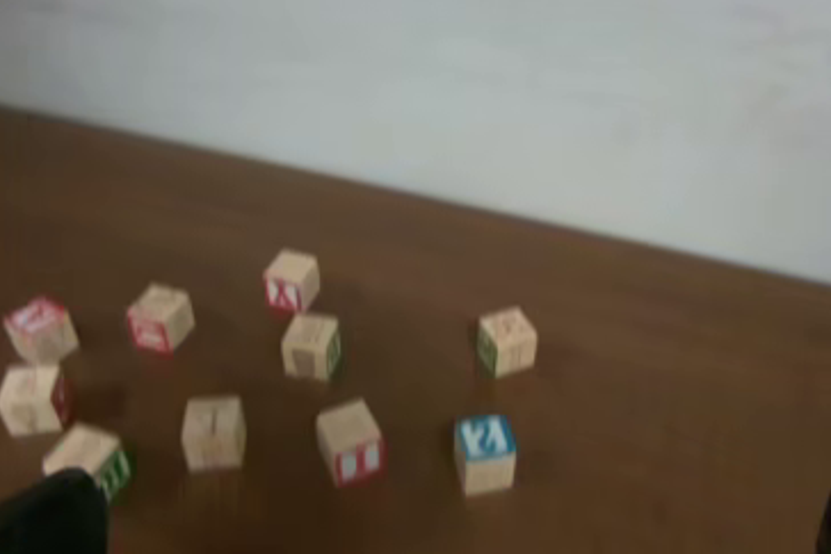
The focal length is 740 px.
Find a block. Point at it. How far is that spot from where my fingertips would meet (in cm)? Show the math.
Where the fingertips would meet: pixel (457, 511), depth ≈ 9.5 cm
Block: pixel (352, 443), depth ≈ 42.5 cm
Ahead = object depth - fingertip depth = 42.5 - 9.5 = 33.0 cm
Right of the fingertips ≈ -6.1 cm
Down from the fingertips ≈ 8.2 cm
Straight-line distance = √(ahead² + right² + down²) = √(33.0² + (-6.1)² + 8.2²) = 34.5 cm
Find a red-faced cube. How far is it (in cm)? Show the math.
Position in the image: (37, 324)
Edge pixels: (28, 303), (56, 360)
Apparent span = √((56 - 28)² + (360 - 303)²) = 64 px
True span ≈ 4.4 cm
Depth = focal length · true span / apparent span = 740 · 4.4 / 64 = 50.9 cm
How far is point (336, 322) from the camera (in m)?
0.507
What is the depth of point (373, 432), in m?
0.433
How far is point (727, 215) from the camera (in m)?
0.616
